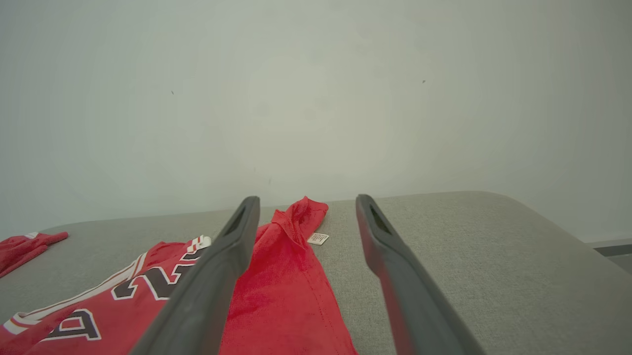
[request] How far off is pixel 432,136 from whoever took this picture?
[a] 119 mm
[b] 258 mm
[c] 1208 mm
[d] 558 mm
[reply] d
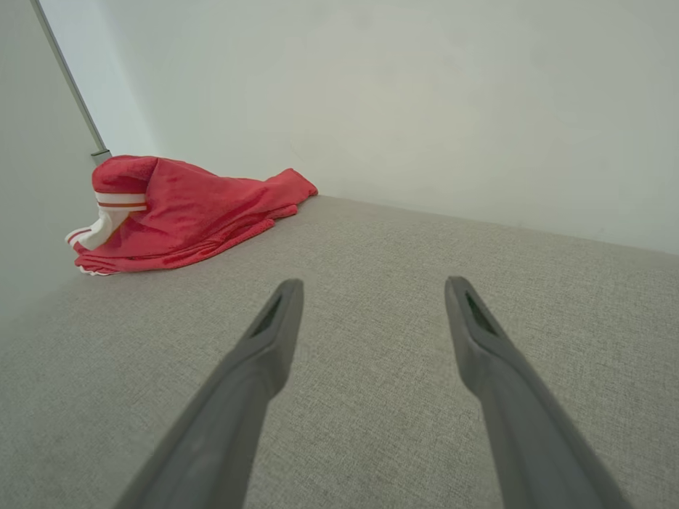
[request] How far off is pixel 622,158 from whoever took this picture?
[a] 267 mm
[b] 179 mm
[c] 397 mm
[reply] c
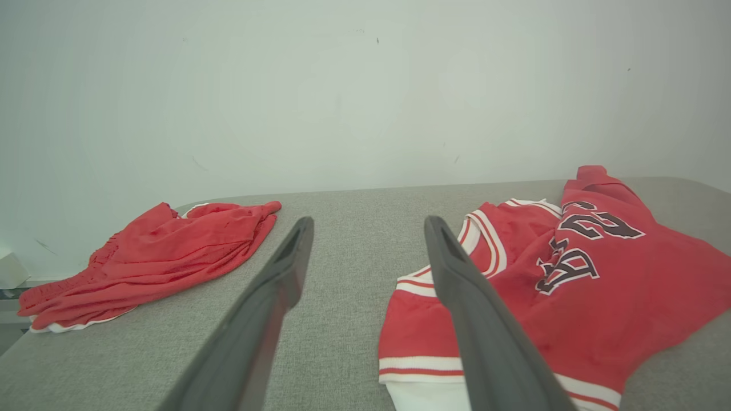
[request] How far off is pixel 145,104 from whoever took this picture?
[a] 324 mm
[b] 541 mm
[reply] b
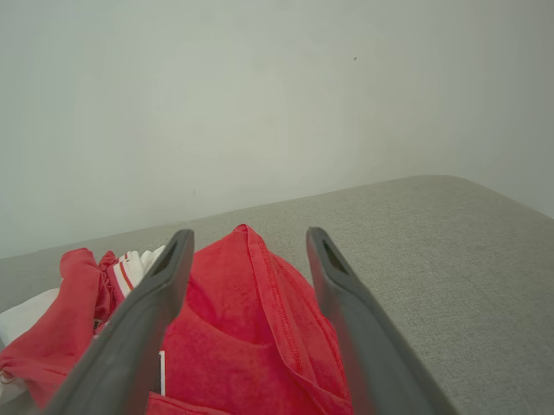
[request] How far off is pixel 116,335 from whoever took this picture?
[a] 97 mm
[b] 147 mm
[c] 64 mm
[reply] c
